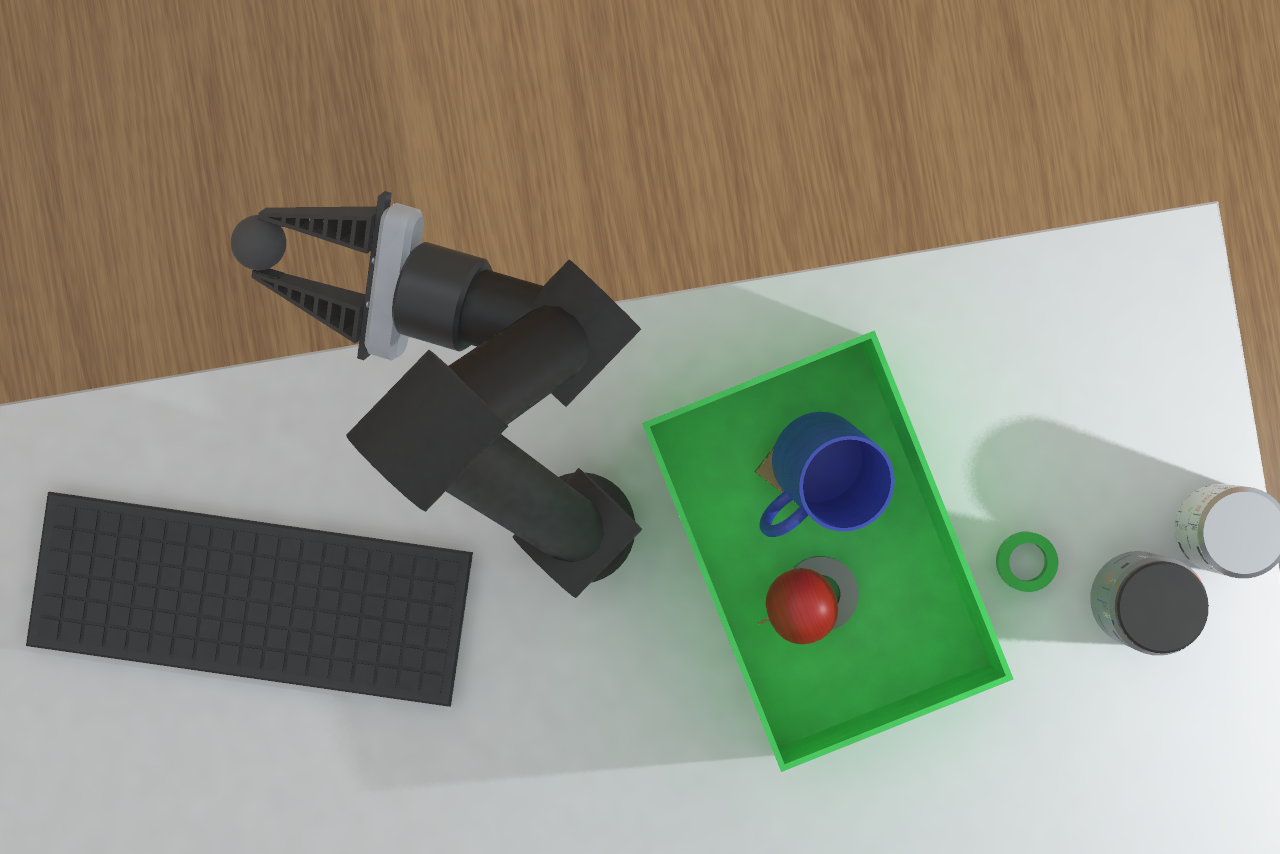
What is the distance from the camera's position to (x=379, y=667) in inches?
97.95

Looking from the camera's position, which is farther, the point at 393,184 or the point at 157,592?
the point at 393,184

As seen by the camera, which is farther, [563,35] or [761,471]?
[563,35]

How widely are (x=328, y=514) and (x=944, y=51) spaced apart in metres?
1.186

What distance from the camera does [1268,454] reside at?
3393 millimetres

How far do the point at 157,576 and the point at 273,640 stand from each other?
0.362 ft

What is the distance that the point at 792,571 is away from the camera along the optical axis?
96.21 inches

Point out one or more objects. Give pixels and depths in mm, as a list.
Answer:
- keyboard (249, 599): 2491 mm
- can (1230, 530): 2395 mm

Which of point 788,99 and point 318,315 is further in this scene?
point 788,99

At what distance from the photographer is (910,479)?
250.2 centimetres

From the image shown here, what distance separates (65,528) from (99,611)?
0.075 metres

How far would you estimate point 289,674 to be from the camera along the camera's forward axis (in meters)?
2.491

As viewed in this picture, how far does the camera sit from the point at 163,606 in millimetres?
2488

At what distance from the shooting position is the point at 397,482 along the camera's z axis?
6.128 ft

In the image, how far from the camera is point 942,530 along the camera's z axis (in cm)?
243.5

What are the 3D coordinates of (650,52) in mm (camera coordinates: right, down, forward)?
(12, -425, 3392)

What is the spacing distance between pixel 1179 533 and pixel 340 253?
124.0 cm

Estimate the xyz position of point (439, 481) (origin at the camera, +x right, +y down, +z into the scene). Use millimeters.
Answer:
(-126, 34, 1882)
